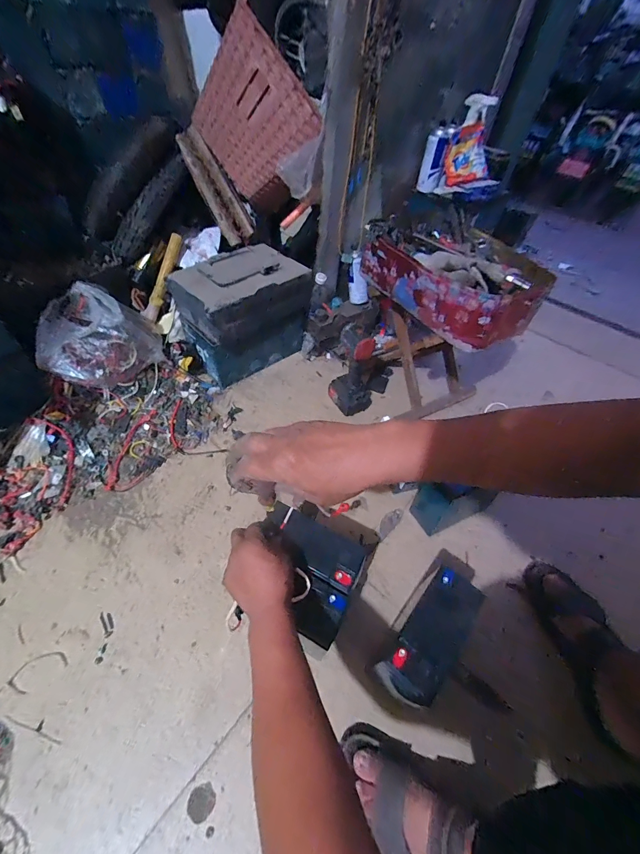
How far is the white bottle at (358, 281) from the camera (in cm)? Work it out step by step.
Edges: (355, 251), (360, 305)
Physical size ≈ 16.8 cm
Apparent size = √((360 - 355)² + (305 - 251)²) = 54 px
Focal length ≈ 340 px
Distance from the camera = focal length · physical size / apparent size = 340 · 16.8 / 54 = 105.8 cm
